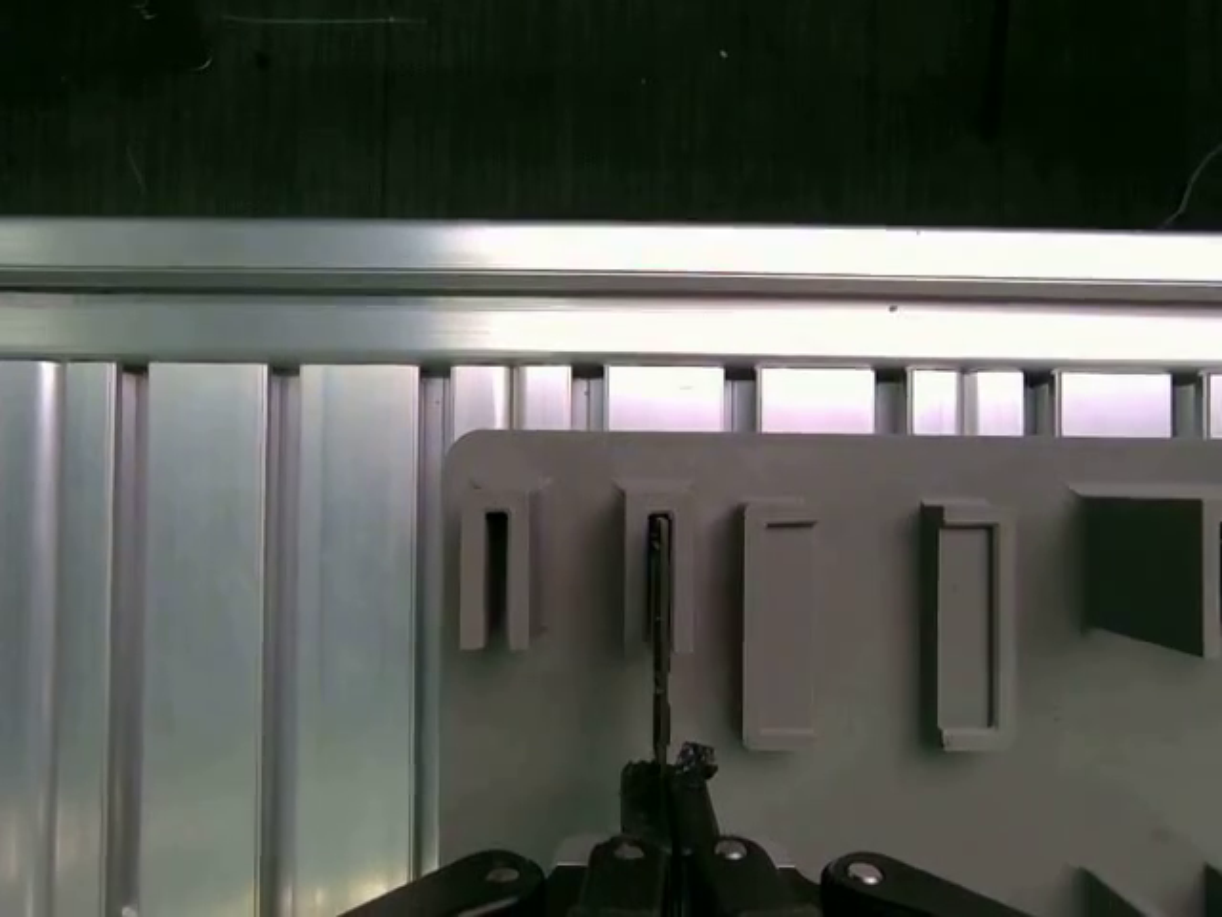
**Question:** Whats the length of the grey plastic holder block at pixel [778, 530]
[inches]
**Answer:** about 2.3 inches

